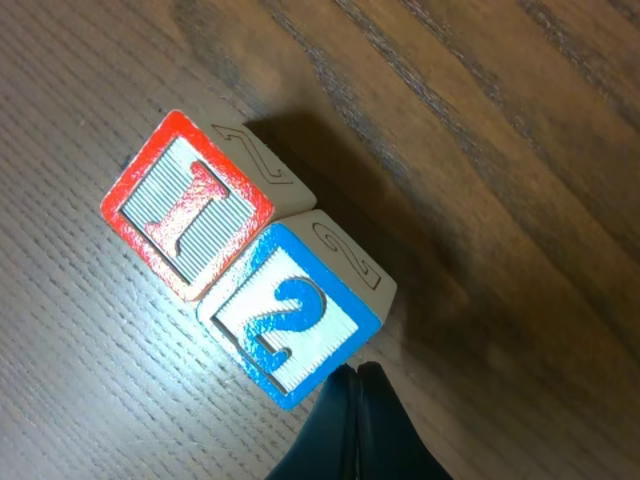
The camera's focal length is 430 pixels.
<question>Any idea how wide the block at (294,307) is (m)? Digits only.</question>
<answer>0.036</answer>
